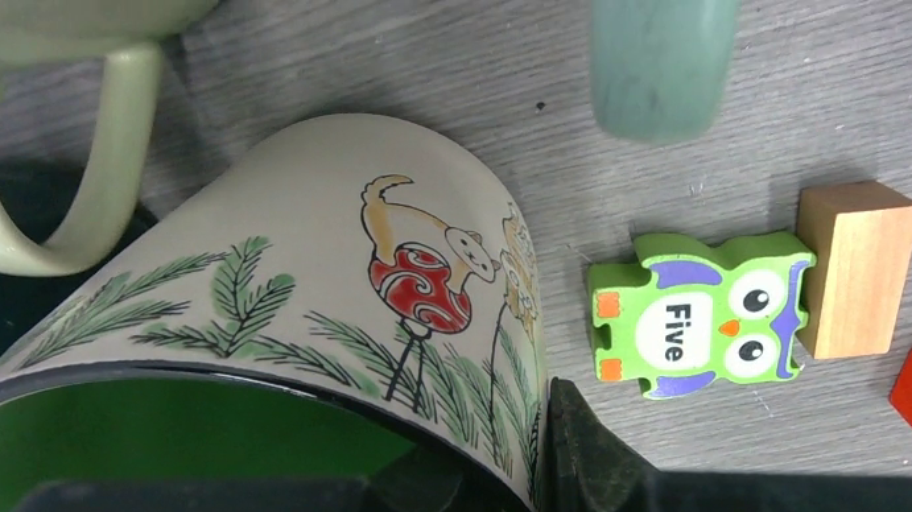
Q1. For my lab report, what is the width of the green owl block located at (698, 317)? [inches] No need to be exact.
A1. 3 in, roughly.

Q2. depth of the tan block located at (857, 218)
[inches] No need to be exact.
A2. Around 6 in.

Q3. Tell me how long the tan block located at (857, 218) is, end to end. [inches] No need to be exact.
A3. 2 in.

